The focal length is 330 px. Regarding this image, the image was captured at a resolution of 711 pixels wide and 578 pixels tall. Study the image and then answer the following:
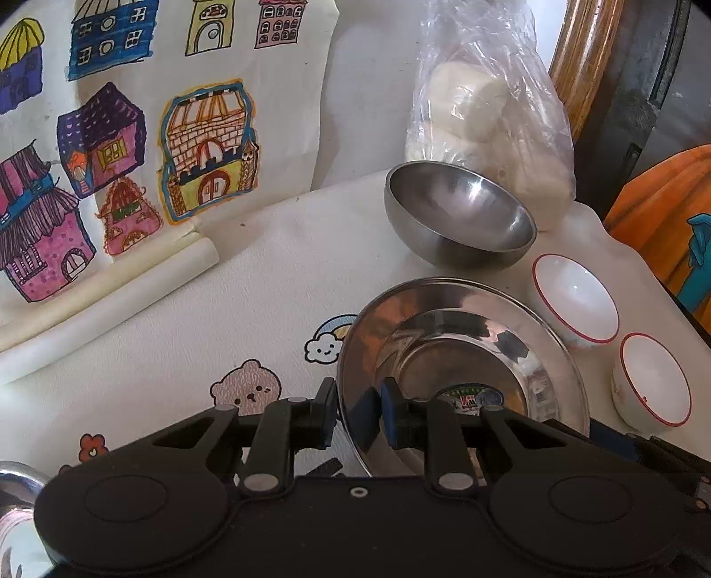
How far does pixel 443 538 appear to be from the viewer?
0.045 m

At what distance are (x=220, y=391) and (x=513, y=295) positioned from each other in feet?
0.735

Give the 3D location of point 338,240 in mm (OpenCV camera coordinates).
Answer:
(-16, -52, 257)

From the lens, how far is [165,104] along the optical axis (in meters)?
0.157

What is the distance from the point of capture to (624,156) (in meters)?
0.453

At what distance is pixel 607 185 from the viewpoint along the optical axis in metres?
0.513

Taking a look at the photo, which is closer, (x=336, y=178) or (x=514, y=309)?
(x=514, y=309)

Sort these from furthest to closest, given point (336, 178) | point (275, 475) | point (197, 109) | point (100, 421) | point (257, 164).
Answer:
1. point (336, 178)
2. point (257, 164)
3. point (197, 109)
4. point (100, 421)
5. point (275, 475)

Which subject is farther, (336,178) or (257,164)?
(336,178)

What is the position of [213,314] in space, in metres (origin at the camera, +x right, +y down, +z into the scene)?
(-0.091, 0.005, 0.196)

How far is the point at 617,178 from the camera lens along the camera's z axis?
48.8 cm

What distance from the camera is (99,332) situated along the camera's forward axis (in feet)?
0.536

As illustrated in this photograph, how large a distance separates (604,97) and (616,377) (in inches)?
18.29

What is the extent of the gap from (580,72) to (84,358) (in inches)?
23.83

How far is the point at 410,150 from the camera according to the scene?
304 millimetres

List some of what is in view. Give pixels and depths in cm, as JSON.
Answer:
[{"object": "worktop", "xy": [249, 285], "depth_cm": 21.4}, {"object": "paper roll", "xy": [113, 297], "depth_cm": 16.7}, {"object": "steel plate", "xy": [462, 356], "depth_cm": 18.8}]

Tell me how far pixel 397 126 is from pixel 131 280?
290 millimetres

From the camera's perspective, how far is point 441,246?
21.8cm
